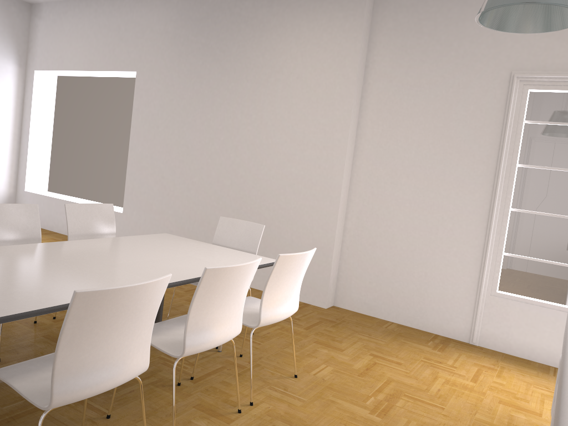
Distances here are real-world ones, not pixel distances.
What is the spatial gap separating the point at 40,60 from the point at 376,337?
21.9ft

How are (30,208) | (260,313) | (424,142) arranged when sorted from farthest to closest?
(424,142) → (30,208) → (260,313)

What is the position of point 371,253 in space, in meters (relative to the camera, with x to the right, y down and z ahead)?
(0.91, 0.53, 5.11)

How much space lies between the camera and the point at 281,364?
142 inches

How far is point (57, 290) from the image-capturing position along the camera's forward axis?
235 cm

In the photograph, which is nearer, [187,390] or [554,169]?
[187,390]

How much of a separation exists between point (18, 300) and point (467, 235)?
12.5 ft

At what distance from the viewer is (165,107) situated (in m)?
6.36

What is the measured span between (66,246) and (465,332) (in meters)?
3.56

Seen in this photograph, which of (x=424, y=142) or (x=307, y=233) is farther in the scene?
(x=307, y=233)

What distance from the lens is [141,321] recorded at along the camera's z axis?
2065 millimetres

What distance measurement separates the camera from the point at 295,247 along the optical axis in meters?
5.37

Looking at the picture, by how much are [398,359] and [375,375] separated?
0.46 m

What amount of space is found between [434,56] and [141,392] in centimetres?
402

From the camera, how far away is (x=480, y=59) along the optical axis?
15.0ft

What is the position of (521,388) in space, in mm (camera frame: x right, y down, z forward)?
(1790, 1399, 3712)

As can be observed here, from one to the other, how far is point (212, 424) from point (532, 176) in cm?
343

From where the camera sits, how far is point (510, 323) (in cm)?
444

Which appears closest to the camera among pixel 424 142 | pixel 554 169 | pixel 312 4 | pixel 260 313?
pixel 260 313

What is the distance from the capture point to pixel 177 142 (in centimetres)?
626

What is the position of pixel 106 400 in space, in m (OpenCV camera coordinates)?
(-1.01, 1.13, 2.80)

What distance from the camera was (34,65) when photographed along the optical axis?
7.82 m

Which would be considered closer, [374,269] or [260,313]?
[260,313]
